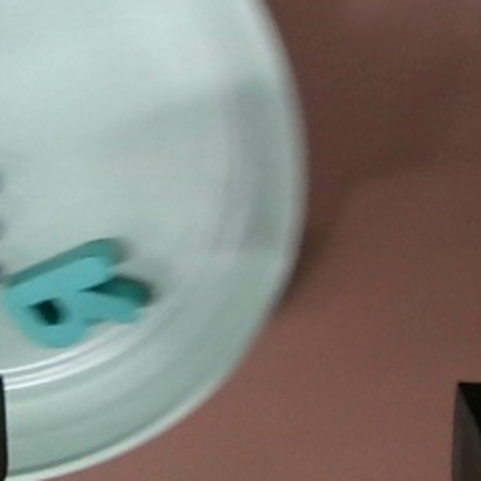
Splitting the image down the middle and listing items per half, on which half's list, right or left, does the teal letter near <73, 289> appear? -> left
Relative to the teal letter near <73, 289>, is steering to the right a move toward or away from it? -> away from
